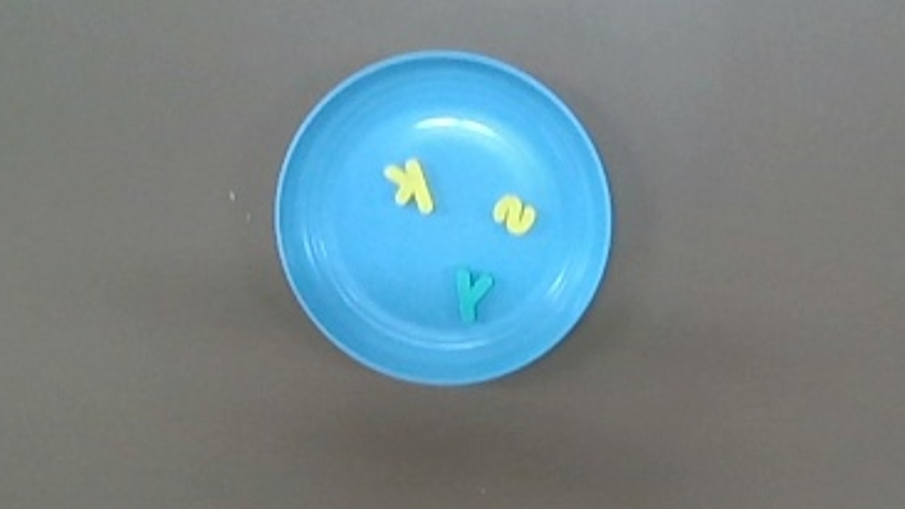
Would the blue plate go between two walls 40 cm apart? Yes
So how far away from us is the blue plate in this picture? Use a full sentence. In camera coordinates, the blue plate has a depth of 58.4 cm.
